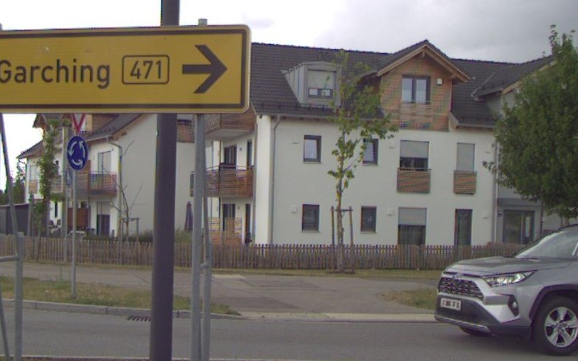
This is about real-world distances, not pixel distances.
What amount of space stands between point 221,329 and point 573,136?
12118mm

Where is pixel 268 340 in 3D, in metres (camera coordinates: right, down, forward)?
(-0.26, 1.89, 8.95)

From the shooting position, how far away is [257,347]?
8.24m

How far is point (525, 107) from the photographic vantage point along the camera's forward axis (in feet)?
64.3

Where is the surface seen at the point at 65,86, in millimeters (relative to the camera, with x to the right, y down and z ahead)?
(-1253, -508, 4012)

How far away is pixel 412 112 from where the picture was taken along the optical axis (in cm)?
3405

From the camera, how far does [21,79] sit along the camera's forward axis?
158 inches

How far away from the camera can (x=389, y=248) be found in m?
29.3

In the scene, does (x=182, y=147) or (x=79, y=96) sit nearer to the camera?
(x=79, y=96)

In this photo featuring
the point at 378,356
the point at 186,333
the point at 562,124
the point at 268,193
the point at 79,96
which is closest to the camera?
the point at 79,96

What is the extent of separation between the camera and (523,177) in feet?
63.0

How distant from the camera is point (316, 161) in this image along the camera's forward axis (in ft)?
107

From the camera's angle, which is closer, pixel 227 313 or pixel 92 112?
pixel 92 112

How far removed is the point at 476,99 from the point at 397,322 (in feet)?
85.4

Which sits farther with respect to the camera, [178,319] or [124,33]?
[178,319]

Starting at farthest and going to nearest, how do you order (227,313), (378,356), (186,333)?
(227,313) → (186,333) → (378,356)

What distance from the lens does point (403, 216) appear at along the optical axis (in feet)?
111

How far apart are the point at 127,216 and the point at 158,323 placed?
3128 mm

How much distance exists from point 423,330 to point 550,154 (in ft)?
31.3

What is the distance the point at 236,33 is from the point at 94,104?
34.3 inches

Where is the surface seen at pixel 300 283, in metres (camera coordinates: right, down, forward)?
(0.24, 2.42, 18.02)

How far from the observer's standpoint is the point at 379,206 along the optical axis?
33.5 meters

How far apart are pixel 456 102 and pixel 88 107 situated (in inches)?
1293
